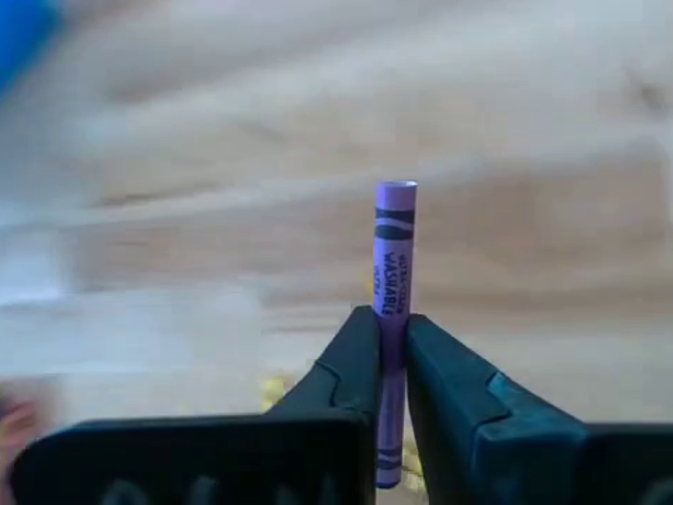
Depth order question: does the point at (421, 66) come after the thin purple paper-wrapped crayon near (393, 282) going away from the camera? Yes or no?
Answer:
yes
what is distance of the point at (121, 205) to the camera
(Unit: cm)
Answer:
24.2 centimeters
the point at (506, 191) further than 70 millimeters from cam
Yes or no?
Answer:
yes
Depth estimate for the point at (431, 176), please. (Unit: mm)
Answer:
185 millimeters
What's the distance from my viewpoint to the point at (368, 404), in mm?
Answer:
64 millimeters
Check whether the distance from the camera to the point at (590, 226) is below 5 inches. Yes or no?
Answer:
no
